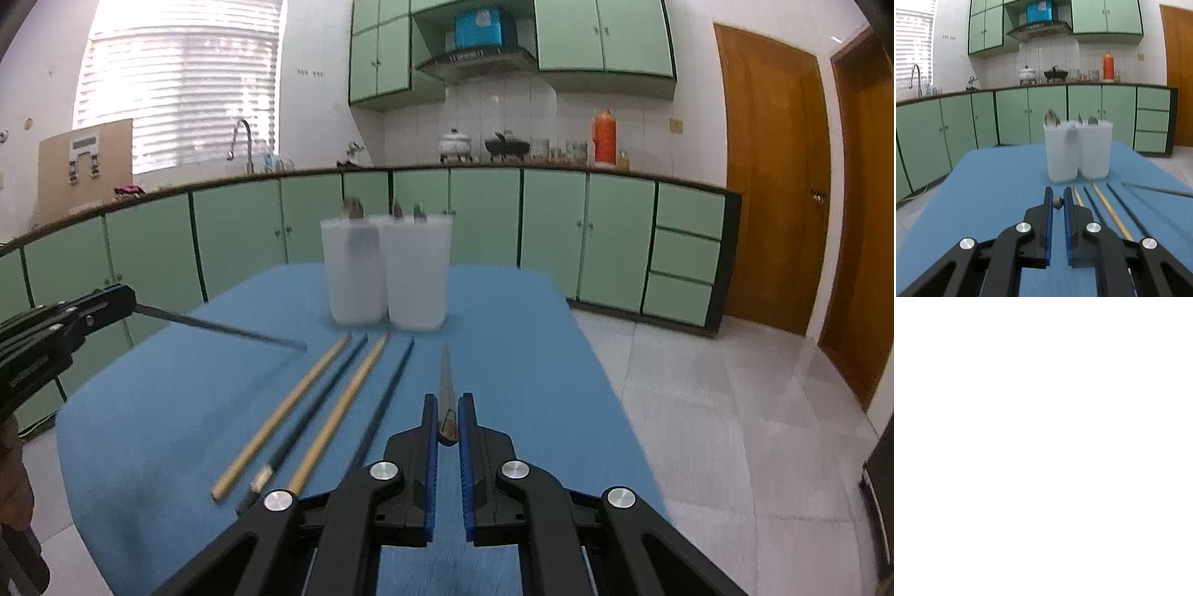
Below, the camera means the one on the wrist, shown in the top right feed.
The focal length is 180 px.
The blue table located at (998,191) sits 36.8 cm from the camera.
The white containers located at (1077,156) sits 39.7 cm from the camera.
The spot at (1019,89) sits 205.6 cm from the camera.
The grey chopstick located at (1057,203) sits 12.2 cm from the camera.
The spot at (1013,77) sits 261.1 cm from the camera.
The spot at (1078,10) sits 159.8 cm from the camera.
